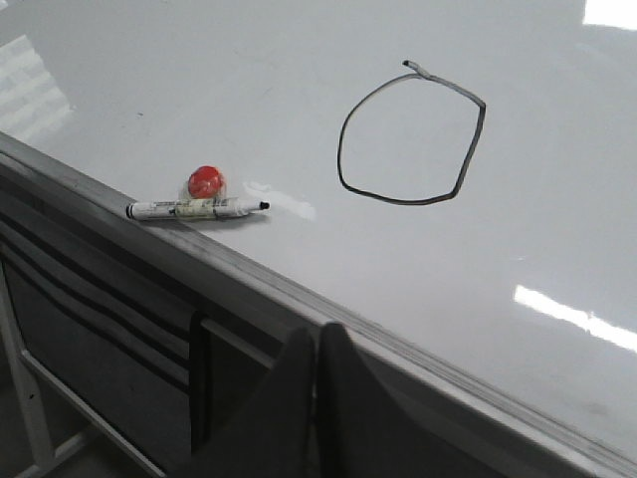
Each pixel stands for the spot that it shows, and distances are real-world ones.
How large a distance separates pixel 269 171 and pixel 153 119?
0.137 meters

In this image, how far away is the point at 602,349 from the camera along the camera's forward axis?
26.5 centimetres

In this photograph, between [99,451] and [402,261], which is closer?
[402,261]

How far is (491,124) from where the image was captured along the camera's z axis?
0.311m

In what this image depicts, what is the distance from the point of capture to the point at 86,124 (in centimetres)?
47.4

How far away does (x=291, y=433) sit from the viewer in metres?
0.071

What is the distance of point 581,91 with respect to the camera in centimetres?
29.1

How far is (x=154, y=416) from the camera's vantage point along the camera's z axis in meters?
0.597

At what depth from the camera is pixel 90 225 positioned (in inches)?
20.11

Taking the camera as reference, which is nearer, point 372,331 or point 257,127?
point 372,331

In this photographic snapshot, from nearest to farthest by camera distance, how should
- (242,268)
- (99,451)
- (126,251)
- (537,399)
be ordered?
1. (537,399)
2. (242,268)
3. (126,251)
4. (99,451)

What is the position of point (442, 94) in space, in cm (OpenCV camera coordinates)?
(8.1, -9.0, 32.9)

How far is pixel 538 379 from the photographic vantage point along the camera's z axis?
0.275 metres

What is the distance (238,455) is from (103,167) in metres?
0.441

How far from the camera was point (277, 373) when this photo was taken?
89mm

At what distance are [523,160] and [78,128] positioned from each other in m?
0.406

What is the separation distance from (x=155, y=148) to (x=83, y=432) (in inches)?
33.79

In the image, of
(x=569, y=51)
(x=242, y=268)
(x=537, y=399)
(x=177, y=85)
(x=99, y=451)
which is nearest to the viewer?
(x=537, y=399)

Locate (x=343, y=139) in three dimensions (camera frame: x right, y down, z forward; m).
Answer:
(0.015, -0.065, 0.356)

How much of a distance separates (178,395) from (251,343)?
0.497 feet

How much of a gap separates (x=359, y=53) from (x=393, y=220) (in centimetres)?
13.1

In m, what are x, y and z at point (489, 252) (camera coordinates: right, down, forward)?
(0.102, 0.014, 0.298)

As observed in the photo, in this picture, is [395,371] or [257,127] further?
[257,127]
